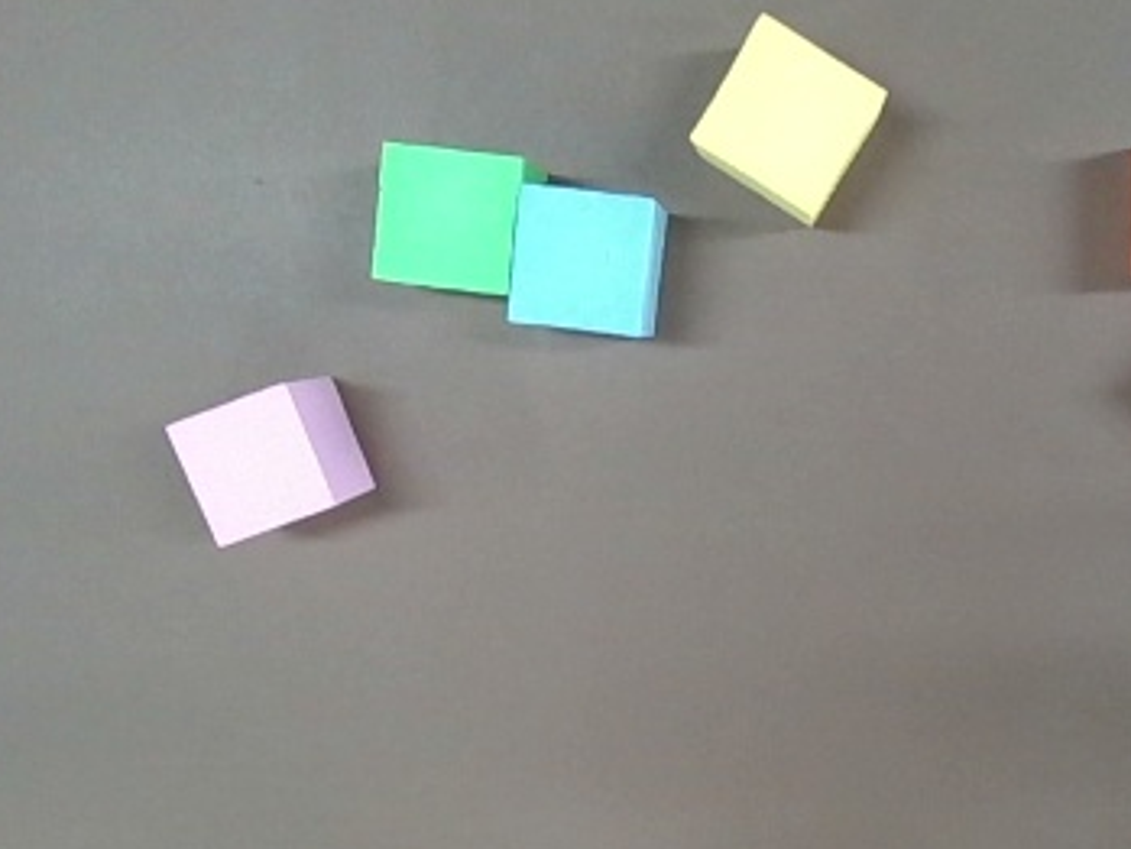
Does the pale pink foam cube located at (267, 458) measure wider than 200 mm? (Y/N) N
With the wrist camera held in place, toward which side should the pale pink foam cube located at (267, 458) be moved to centre it horizontally in the image? Right
